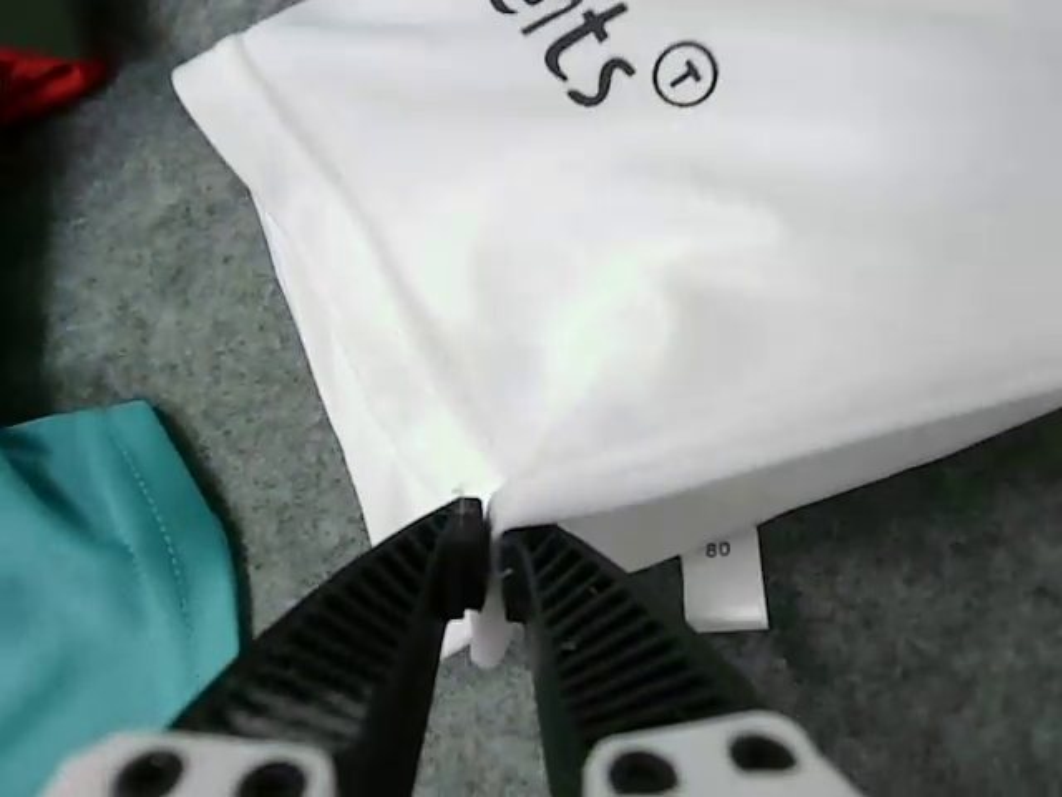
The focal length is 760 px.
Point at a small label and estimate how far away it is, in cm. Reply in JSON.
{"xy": [719, 578], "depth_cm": 13.8}
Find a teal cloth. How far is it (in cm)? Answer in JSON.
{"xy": [98, 548], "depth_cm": 15.7}
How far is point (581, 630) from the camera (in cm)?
9.6
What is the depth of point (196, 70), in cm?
17.2
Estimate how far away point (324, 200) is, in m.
0.159
